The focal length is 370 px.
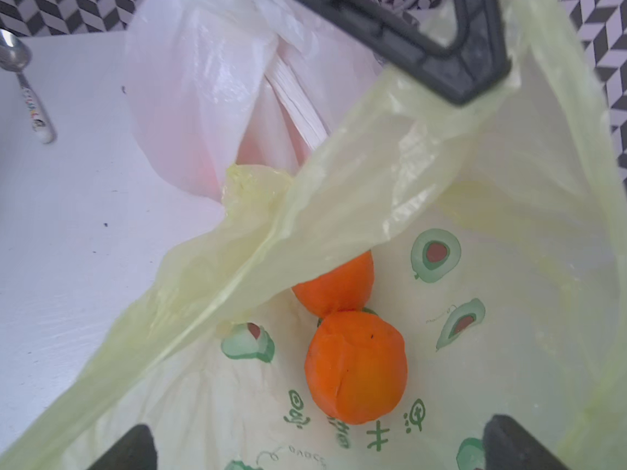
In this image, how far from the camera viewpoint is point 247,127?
25.0 cm

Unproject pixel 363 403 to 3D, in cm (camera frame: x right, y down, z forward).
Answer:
(3.1, 9.9, 23.6)

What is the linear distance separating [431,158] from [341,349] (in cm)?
15.0

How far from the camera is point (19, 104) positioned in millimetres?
403

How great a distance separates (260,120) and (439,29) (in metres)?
0.168

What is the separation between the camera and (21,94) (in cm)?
41.0

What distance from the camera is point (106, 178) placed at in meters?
0.374

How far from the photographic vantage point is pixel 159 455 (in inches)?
10.15

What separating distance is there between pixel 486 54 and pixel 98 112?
448 millimetres

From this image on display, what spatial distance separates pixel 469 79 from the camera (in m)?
0.099

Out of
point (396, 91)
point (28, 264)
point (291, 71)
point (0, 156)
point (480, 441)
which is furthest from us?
point (0, 156)

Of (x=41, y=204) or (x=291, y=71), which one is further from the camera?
(x=41, y=204)

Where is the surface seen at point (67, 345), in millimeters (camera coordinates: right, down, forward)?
(-205, 86, 293)

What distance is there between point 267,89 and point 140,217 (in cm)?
20.2

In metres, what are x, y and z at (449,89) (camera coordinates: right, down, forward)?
(0.036, -0.036, 0.100)

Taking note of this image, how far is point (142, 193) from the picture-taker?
0.372 metres

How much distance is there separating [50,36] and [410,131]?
1.823 ft

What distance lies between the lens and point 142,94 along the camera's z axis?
0.920 feet

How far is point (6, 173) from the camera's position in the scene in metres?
0.357

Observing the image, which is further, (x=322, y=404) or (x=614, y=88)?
(x=614, y=88)

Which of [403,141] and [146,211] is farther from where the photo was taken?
[146,211]

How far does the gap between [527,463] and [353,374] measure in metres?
0.161

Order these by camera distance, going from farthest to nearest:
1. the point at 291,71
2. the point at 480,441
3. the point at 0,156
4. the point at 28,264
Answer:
the point at 0,156 → the point at 28,264 → the point at 480,441 → the point at 291,71
